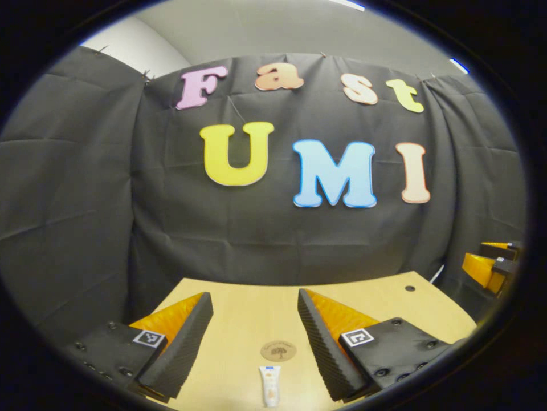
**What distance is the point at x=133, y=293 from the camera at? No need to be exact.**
It's about 74 cm away.

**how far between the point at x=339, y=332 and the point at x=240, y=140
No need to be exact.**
Close to 96 cm.

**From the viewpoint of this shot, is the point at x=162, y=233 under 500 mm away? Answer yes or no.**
no

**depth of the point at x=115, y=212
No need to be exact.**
70 cm or so.

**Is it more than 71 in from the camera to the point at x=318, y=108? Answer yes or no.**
no

